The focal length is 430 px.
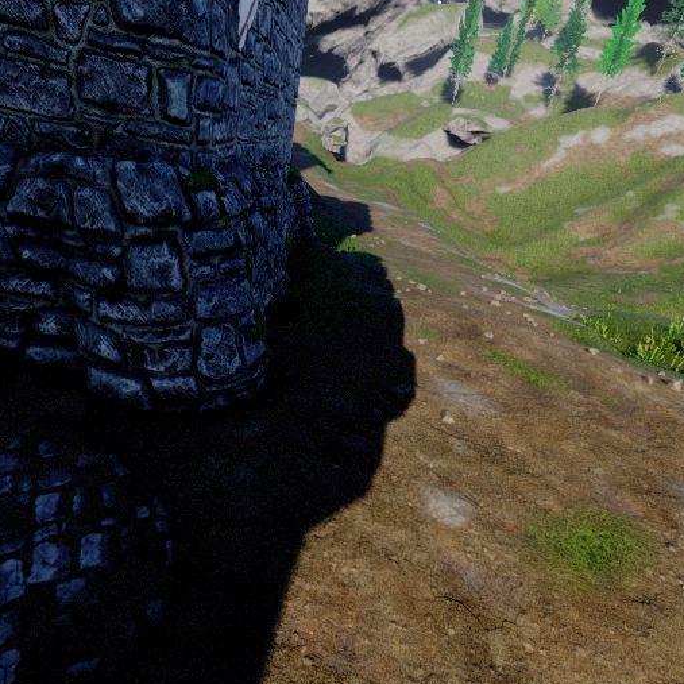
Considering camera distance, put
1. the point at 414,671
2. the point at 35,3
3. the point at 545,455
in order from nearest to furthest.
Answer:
the point at 414,671
the point at 35,3
the point at 545,455

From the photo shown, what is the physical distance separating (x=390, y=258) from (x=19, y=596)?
58.9 ft

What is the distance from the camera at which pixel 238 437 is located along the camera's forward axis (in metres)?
5.21

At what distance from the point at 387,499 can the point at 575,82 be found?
101m

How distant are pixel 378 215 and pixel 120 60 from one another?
101ft

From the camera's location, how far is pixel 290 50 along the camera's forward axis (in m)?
11.2

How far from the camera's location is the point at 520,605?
154 inches

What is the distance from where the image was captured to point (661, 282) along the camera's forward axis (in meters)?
41.4

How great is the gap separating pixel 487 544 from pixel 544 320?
9787 mm

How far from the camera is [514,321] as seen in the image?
11504 mm

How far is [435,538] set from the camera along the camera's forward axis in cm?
439

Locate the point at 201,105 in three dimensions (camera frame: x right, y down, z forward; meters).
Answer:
(-1.77, -2.96, 5.64)

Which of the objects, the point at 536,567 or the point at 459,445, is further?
the point at 459,445

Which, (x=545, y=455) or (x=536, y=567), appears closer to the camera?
(x=536, y=567)

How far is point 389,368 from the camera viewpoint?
755cm

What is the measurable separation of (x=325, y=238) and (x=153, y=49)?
18018 millimetres

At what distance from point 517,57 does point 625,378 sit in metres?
92.1

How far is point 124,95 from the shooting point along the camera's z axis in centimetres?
528

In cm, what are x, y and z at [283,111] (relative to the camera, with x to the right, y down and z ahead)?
(-152, -600, 1169)

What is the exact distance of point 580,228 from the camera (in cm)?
5423

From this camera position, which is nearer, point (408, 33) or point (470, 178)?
point (470, 178)

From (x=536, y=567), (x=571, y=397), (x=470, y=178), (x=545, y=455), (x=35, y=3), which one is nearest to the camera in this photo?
(x=536, y=567)

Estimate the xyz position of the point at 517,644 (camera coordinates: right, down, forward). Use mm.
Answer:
(1504, 2595, 3546)
